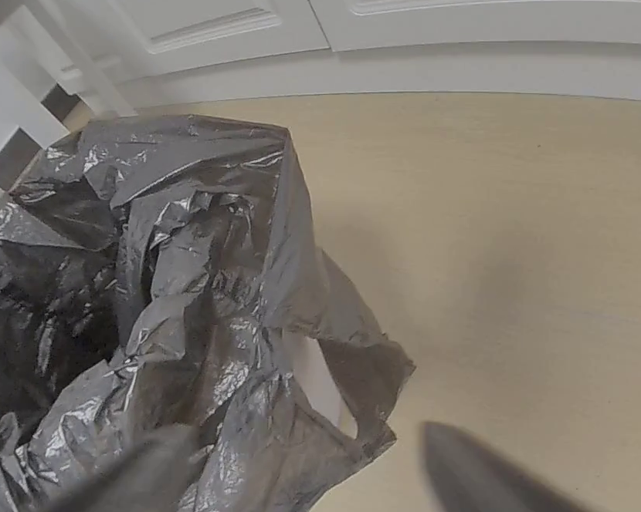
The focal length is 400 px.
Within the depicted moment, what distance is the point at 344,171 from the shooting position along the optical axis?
475 mm

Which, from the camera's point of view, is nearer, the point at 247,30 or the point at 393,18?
the point at 393,18

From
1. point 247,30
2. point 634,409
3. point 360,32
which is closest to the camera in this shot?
point 634,409

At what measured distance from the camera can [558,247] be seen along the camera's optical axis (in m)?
0.33

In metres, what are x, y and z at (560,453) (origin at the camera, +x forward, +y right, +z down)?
(0.248, 0.171, 0.142)

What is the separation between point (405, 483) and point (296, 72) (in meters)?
0.52

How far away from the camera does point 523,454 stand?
10.19 inches

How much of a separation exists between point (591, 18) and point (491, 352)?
32.1 centimetres

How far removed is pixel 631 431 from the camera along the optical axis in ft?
0.77

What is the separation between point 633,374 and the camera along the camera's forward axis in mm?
252

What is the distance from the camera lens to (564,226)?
0.33 metres

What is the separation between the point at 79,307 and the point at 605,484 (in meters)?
0.39

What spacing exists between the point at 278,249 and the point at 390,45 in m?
0.39

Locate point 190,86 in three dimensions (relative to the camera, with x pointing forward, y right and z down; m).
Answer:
(0.679, -0.240, -0.313)

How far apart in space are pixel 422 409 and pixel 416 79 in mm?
385

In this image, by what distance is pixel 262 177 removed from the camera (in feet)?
0.52

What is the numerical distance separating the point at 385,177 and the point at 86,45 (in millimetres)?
673

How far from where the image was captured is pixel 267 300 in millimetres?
139

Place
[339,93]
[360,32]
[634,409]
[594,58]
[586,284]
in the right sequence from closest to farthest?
[634,409]
[586,284]
[594,58]
[360,32]
[339,93]

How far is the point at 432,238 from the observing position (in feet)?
1.25

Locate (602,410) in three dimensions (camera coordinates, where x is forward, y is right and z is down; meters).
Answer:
(0.250, 0.205, 0.115)

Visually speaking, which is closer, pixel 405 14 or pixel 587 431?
pixel 587 431
